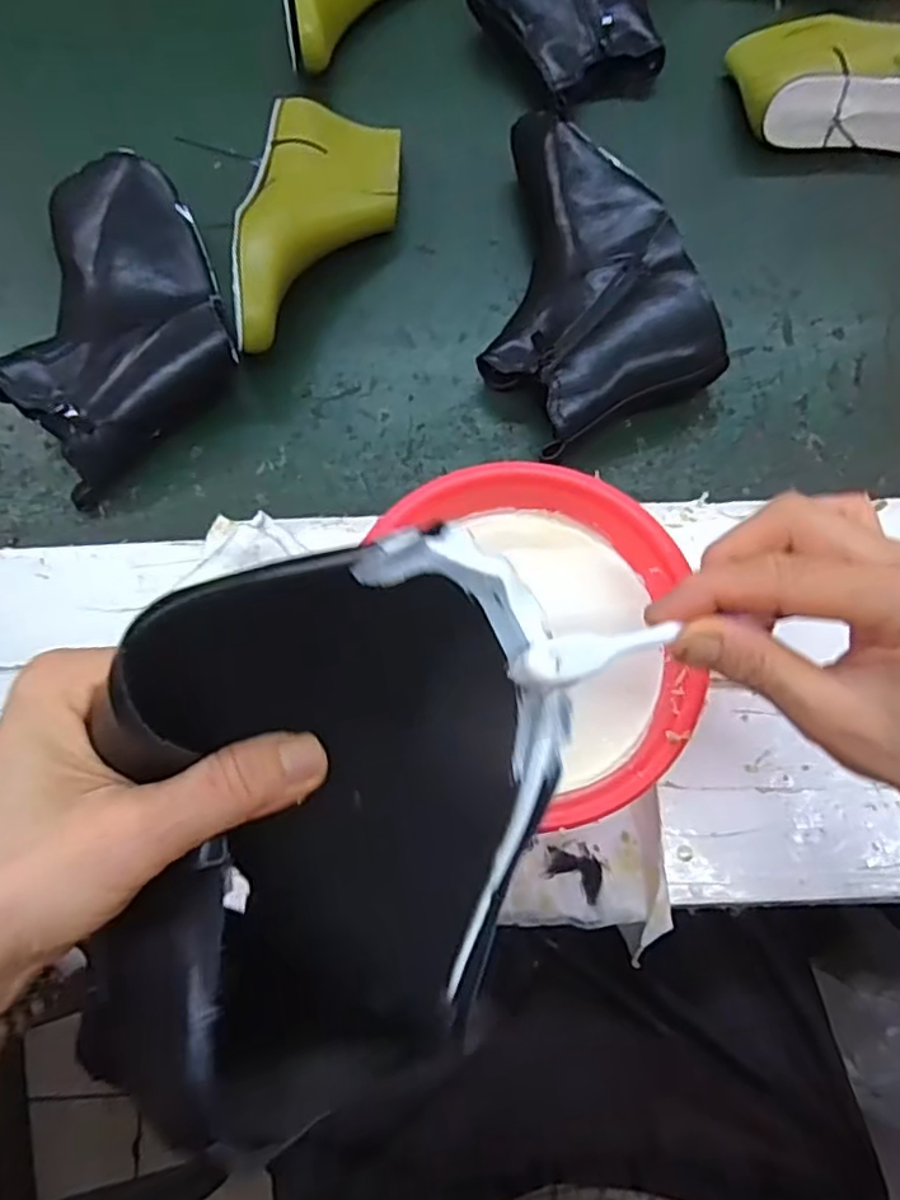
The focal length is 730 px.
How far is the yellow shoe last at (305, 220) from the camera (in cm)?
54.8
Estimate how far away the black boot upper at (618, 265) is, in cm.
53.0
